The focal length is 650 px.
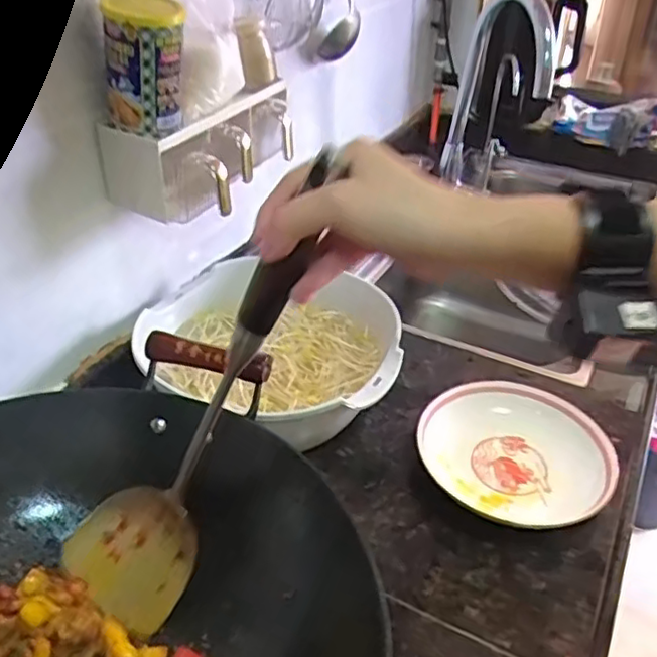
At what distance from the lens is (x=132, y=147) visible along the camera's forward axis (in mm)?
670

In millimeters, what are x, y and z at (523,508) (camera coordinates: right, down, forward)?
(200, 184, 667)

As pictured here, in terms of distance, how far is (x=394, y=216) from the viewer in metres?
0.33

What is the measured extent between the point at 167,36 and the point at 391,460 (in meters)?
0.49

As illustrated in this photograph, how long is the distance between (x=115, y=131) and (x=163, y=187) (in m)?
0.07

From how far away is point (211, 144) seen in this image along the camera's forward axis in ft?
2.39

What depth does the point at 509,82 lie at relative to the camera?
1.42 meters

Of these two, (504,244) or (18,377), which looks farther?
(18,377)

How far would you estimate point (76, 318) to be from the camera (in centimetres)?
72.2

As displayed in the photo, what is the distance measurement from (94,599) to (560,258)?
1.371 ft

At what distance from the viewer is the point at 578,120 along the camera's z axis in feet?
5.32

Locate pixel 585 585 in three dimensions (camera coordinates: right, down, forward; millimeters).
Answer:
(238, 238, 601)

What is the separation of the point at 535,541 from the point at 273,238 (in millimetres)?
449

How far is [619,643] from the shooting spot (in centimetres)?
138.2

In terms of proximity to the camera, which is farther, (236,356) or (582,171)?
(582,171)

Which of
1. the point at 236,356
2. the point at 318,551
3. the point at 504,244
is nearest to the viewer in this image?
the point at 504,244

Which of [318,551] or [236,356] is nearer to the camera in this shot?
[236,356]

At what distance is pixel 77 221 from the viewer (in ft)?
2.26

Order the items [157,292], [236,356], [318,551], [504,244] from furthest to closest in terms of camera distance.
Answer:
[157,292] → [318,551] → [236,356] → [504,244]

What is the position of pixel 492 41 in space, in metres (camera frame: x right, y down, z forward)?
(0.327, -0.572, 1.301)

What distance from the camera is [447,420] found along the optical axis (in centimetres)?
74.2

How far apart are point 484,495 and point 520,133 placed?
3.734 feet

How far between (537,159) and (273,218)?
1.35m
